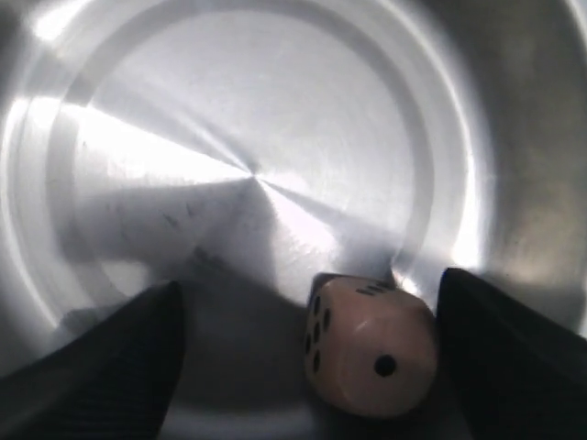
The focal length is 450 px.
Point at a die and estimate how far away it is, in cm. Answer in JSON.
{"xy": [370, 341], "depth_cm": 10.0}
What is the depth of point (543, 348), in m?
0.08
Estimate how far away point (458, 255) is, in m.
0.14
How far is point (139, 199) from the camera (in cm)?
13.5
